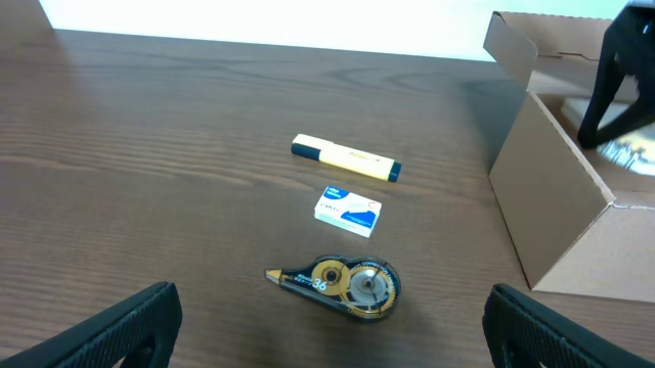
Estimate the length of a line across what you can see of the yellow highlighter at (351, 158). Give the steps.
Physical size: about 11.4 cm
Opposite edges: (293, 142), (398, 172)
Size in pixels = sqrt((398 - 293)^2 + (172 - 142)^2) = 109 px
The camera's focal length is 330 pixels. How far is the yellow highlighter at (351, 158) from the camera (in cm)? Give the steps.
Distance = focal length * physical size / size in pixels = 330 * 11.4 / 109 = 34.5 cm
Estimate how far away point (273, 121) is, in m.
0.409
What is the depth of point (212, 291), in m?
0.244
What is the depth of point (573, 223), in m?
0.220
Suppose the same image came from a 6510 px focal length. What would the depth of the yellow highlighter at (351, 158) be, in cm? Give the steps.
Distance = focal length * physical size / size in pixels = 6510 * 11.4 / 109 = 680.9 cm
